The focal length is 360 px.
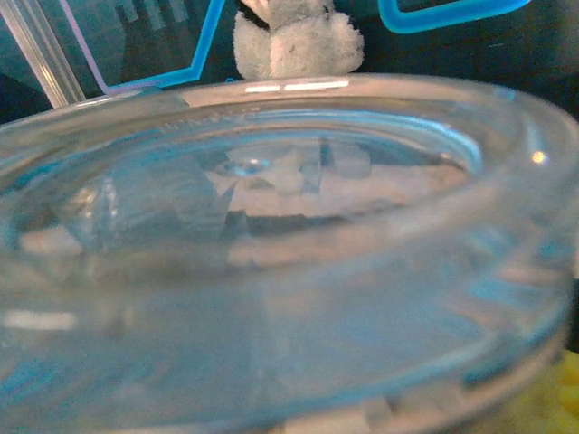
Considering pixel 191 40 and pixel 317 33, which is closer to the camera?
pixel 317 33

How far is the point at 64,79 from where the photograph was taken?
0.587 meters

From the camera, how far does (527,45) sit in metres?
0.298

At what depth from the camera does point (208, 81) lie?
0.473m

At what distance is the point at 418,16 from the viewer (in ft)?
1.066

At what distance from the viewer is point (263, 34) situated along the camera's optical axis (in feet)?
0.947

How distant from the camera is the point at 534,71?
0.305m

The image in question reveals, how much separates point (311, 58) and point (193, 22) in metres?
0.228

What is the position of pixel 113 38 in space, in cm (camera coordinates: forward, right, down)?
(51.2, -25.9, -26.6)

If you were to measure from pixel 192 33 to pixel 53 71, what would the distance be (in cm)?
29.6

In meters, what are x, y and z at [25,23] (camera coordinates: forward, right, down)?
(0.544, -0.410, -0.306)

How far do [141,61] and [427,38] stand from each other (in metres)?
0.393

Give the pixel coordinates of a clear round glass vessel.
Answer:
(272,272)

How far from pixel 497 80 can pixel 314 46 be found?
0.563 feet

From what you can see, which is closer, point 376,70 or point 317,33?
point 317,33

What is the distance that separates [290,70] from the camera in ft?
0.975

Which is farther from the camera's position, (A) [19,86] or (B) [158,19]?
(A) [19,86]

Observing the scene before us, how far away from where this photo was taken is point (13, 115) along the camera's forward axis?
1.811ft
